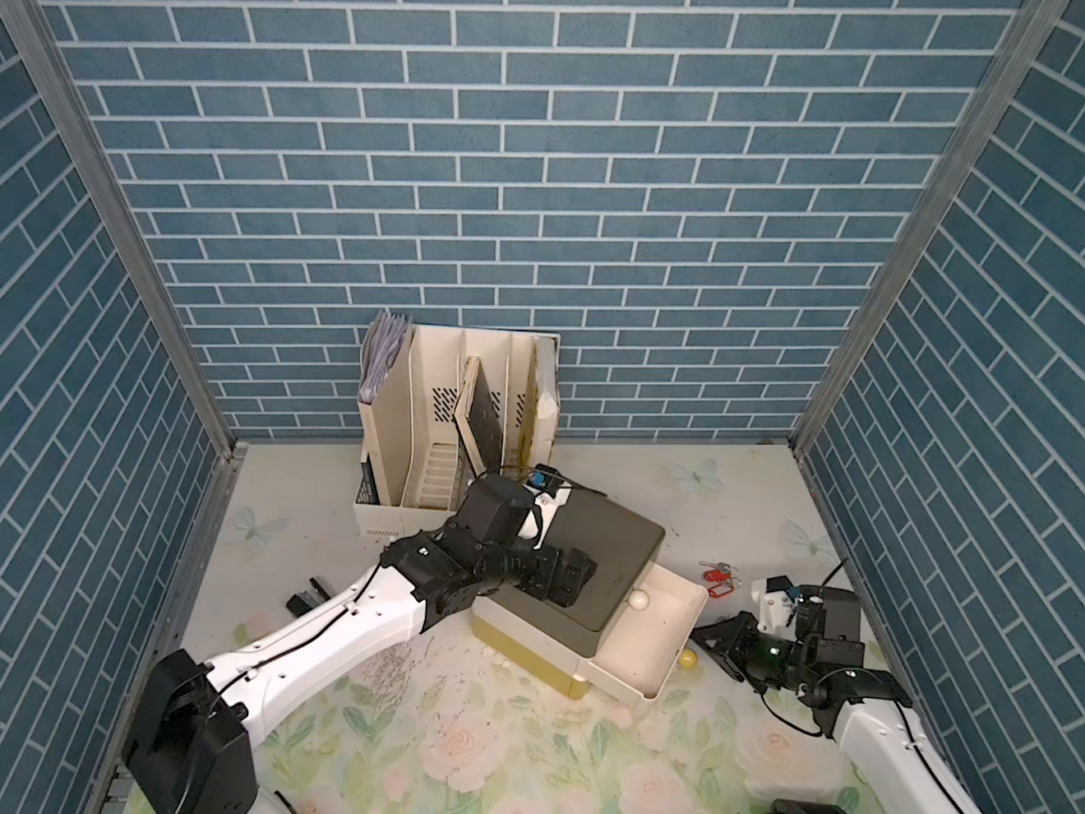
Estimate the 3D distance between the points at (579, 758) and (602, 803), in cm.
6.3
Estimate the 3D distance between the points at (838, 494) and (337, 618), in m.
1.038
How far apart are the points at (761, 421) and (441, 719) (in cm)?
86.6
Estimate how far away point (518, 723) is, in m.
0.878
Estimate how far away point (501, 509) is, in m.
0.590
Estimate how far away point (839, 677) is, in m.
0.604
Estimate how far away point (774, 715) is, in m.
0.708
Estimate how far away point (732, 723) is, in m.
0.879
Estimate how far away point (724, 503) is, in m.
1.148
